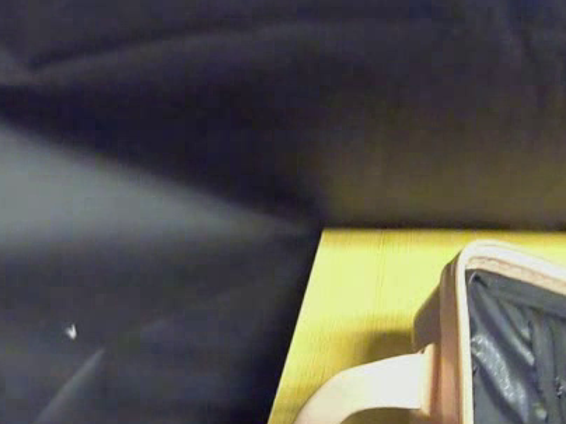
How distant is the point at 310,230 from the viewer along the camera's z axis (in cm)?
48.1

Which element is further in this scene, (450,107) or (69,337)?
(69,337)

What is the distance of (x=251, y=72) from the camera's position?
29.2cm

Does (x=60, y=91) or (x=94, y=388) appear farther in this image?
(x=94, y=388)

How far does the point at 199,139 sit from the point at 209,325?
0.25 m

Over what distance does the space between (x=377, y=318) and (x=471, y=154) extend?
186mm

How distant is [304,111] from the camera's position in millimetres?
319

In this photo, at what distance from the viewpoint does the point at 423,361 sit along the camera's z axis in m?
0.17

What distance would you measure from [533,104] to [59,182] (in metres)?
0.37

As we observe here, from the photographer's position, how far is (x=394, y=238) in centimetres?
46.9

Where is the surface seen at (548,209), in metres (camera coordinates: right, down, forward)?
(0.249, -0.010, 0.377)

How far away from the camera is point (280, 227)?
0.46 m

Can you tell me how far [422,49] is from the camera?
25.6 centimetres

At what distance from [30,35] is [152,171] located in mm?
170

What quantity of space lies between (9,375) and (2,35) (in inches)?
13.80

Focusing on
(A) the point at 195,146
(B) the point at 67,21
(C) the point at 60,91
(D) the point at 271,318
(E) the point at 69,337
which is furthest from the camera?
(D) the point at 271,318

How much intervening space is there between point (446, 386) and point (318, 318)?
25.6cm

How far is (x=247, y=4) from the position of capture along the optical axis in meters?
0.25

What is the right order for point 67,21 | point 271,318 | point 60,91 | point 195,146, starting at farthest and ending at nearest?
point 271,318, point 195,146, point 60,91, point 67,21

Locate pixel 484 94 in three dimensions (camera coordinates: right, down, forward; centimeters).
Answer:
(13.2, -9.4, 27.5)

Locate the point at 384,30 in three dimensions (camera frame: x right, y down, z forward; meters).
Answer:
(0.059, -0.127, 0.250)

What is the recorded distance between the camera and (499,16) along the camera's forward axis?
0.22 m

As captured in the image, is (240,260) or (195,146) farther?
(240,260)
